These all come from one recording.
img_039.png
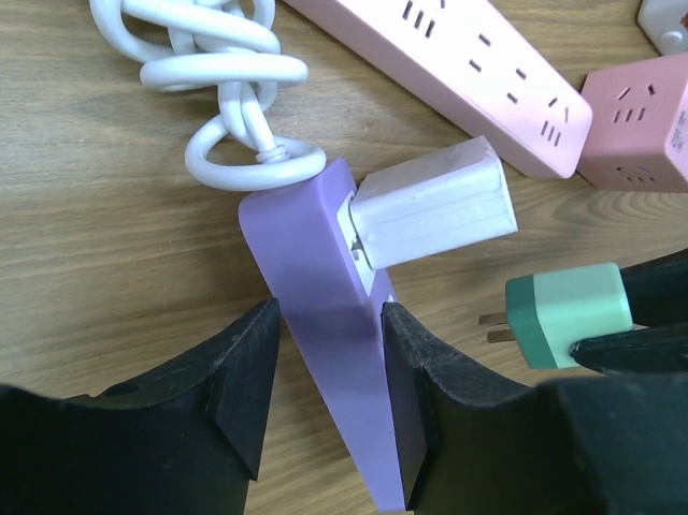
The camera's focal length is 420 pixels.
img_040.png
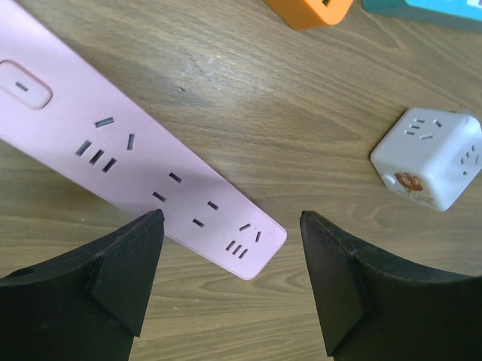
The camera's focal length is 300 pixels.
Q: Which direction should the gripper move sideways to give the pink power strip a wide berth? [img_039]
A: left
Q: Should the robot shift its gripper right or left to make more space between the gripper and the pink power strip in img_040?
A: right
